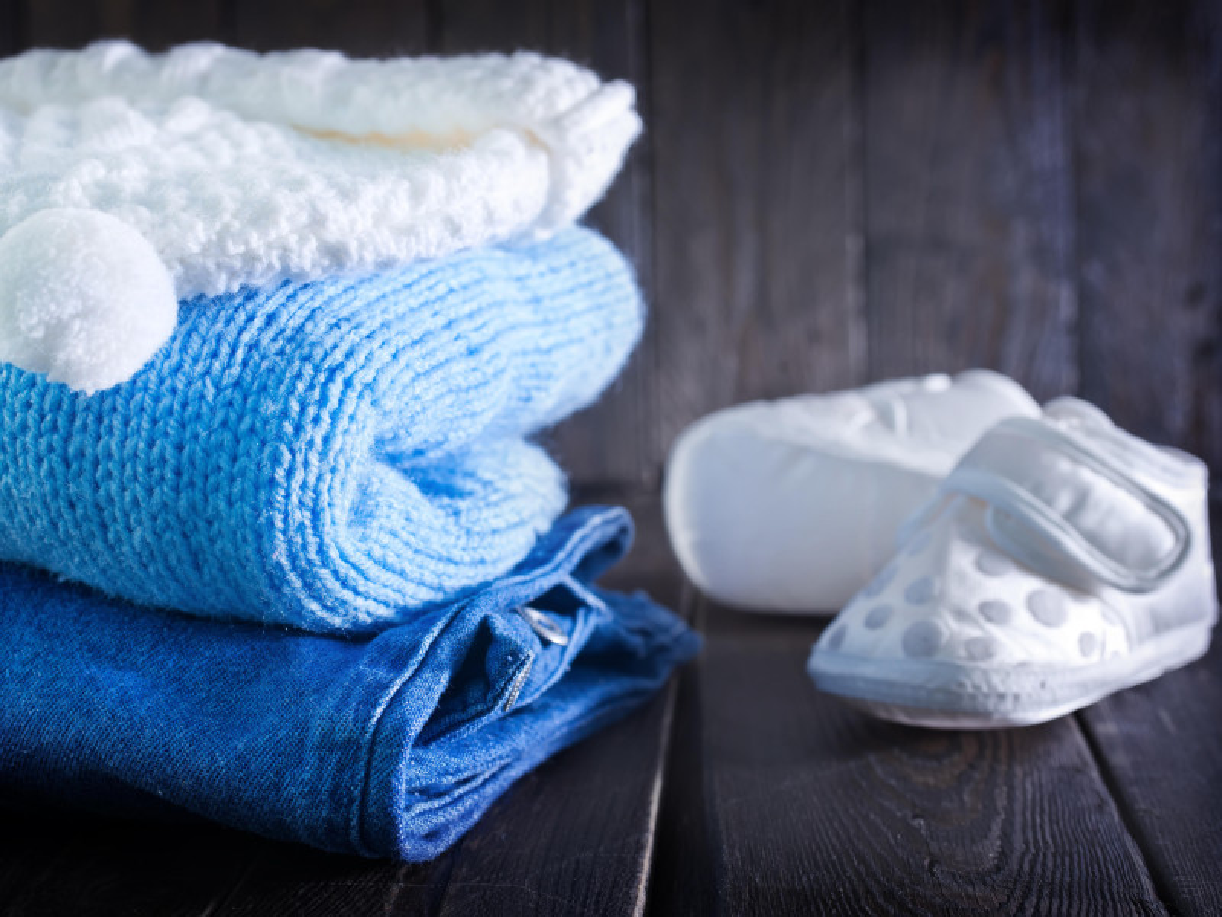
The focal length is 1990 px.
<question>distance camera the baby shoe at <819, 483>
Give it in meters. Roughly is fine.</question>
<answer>0.50</answer>
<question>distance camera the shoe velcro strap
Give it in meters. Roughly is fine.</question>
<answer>0.42</answer>
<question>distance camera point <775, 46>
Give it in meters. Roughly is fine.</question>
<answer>0.67</answer>
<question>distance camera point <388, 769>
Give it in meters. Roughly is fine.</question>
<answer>0.35</answer>
